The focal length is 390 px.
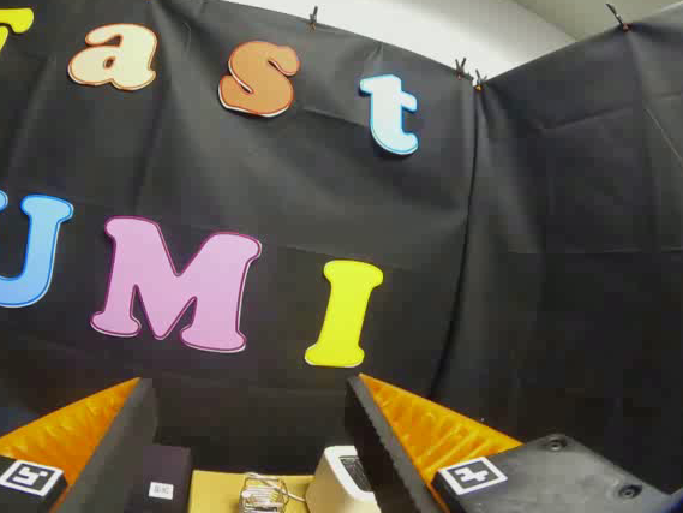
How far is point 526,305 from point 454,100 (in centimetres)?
73.7

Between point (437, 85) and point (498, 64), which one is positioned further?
point (498, 64)

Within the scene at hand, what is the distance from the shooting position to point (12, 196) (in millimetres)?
642

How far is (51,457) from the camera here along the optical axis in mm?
68

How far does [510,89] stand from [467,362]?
92.2 centimetres

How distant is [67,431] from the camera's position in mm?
83

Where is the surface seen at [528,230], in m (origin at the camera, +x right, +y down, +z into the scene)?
(0.504, -0.066, 0.962)

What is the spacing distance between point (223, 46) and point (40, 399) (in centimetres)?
112.3

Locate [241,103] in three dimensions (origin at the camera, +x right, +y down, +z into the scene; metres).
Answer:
(-0.230, -0.426, 0.868)

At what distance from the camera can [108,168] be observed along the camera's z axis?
738 millimetres

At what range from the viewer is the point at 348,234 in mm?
951

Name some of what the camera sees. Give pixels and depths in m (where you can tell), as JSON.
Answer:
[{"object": "white rounded appliance", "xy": [345, 494], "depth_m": 0.522}, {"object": "wire rack", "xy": [262, 501]}]

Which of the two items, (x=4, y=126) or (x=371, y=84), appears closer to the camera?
(x=4, y=126)

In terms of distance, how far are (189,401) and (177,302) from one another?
0.880 ft

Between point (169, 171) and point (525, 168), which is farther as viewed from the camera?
point (525, 168)

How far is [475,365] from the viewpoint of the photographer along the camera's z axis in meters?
0.99

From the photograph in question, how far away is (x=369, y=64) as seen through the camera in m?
1.03

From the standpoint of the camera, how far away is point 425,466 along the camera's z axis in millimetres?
88
